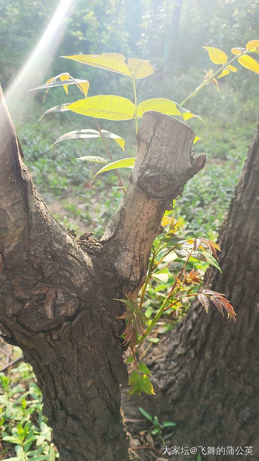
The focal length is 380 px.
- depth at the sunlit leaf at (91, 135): 51.6 centimeters
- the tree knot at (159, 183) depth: 44.7 centimeters
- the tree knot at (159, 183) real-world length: 5.3 centimeters
